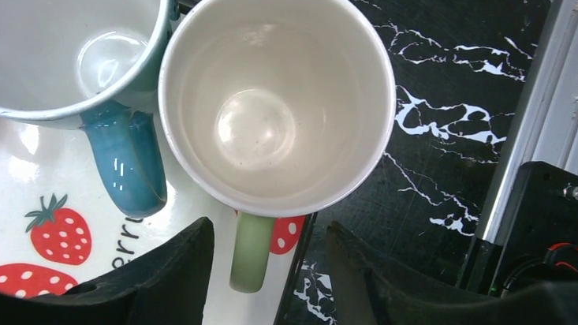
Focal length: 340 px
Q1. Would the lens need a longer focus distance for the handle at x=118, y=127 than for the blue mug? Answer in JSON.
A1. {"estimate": "no"}

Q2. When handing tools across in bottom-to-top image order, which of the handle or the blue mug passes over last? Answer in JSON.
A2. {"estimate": "the blue mug"}

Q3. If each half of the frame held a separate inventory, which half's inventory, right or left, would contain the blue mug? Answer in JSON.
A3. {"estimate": "left"}

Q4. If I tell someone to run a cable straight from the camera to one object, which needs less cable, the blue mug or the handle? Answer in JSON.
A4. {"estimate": "the handle"}

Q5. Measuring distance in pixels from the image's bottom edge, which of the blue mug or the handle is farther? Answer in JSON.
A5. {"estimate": "the blue mug"}

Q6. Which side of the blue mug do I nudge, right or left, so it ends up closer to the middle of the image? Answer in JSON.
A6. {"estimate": "left"}

